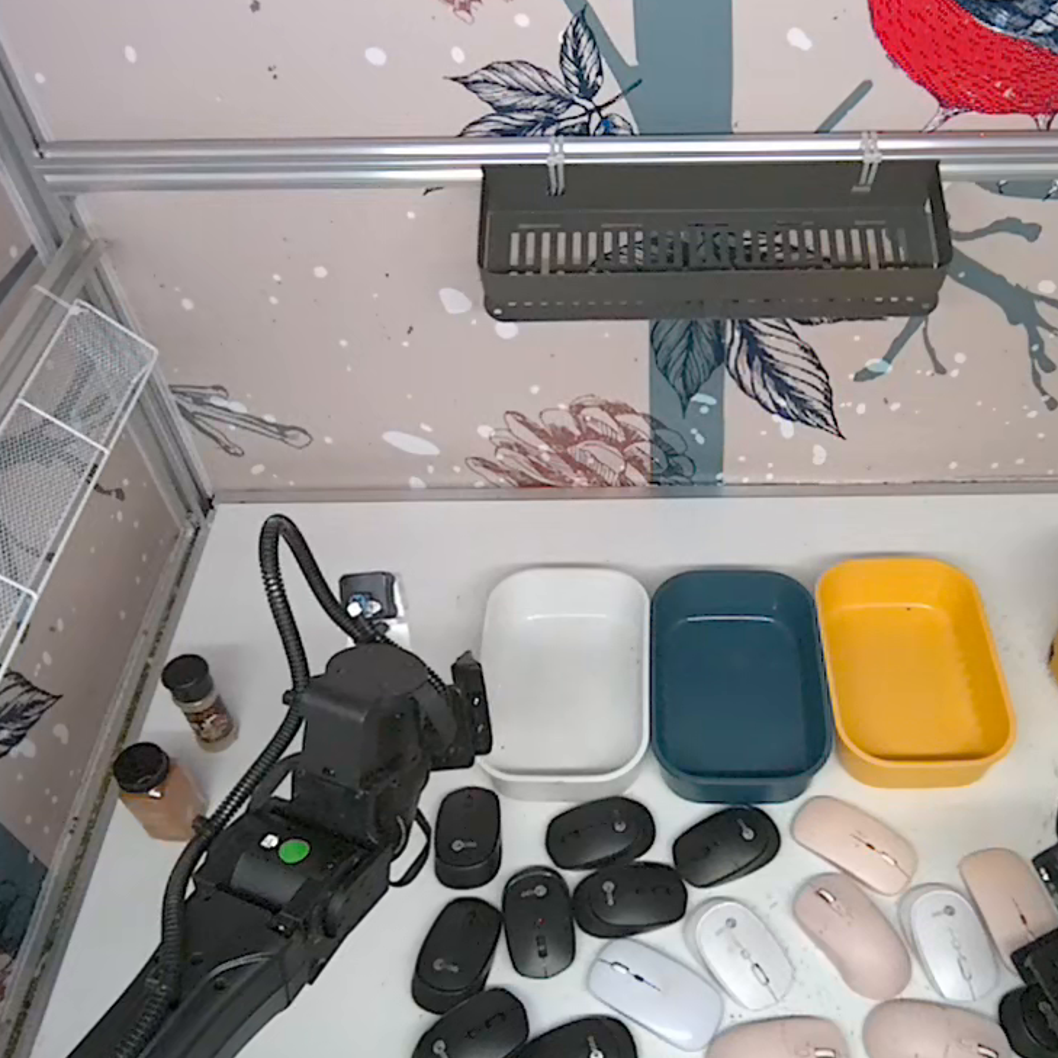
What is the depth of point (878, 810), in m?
0.968
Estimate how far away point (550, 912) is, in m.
0.891
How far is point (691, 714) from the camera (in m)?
1.017
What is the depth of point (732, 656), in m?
1.076
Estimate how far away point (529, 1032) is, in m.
0.824
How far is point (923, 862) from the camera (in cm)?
93.5
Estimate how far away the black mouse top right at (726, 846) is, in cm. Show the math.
Actual size ≈ 10.1 cm
Opposite edges: (671, 864), (780, 828)
Size in pixels = √((780 - 671)² + (864 - 828)²) = 115 px
Focal length ≈ 1050 px
Distance from the camera = focal length × actual size / size in pixels = 1050 × 10.1 / 115 = 92.2 cm
